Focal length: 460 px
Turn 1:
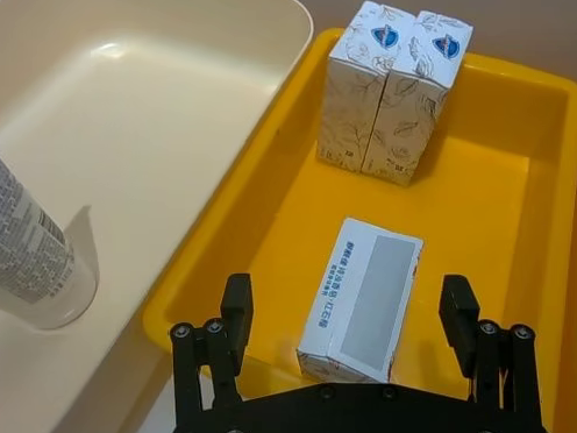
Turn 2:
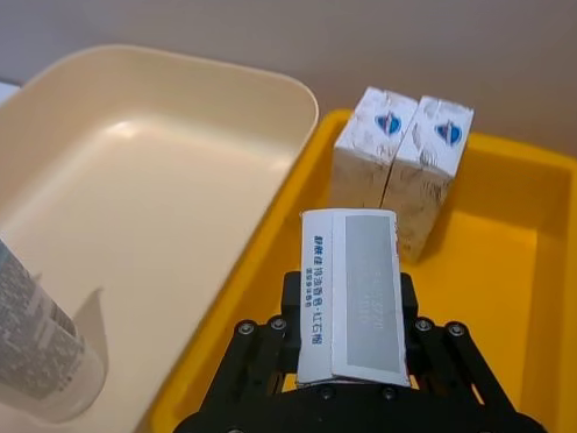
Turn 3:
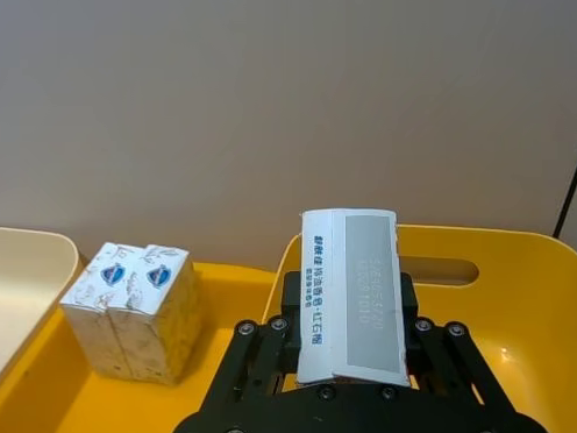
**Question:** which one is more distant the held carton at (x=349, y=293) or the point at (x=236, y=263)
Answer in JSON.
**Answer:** {"result": "point at (x=236, y=263)"}

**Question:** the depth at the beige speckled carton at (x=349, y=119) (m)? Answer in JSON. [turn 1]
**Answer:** {"result_m": 0.286}

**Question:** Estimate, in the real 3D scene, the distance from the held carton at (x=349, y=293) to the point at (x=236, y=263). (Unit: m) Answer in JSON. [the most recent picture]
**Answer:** {"result_m": 0.265}

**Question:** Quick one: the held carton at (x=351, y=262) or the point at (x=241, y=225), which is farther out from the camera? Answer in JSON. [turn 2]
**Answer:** {"result": "point at (x=241, y=225)"}

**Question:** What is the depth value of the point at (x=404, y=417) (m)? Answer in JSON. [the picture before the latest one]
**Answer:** {"result_m": 0.112}

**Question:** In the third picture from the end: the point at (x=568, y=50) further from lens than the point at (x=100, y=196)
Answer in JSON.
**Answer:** {"result": false}

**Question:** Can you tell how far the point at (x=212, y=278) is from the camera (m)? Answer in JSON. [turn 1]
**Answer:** {"result_m": 0.250}

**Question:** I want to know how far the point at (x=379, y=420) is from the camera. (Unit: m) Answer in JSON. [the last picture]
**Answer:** {"result_m": 0.114}

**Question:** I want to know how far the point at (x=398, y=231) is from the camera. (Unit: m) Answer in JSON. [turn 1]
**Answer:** {"result_m": 0.308}

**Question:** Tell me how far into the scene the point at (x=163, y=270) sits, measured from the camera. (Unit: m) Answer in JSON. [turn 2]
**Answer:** {"result_m": 0.350}

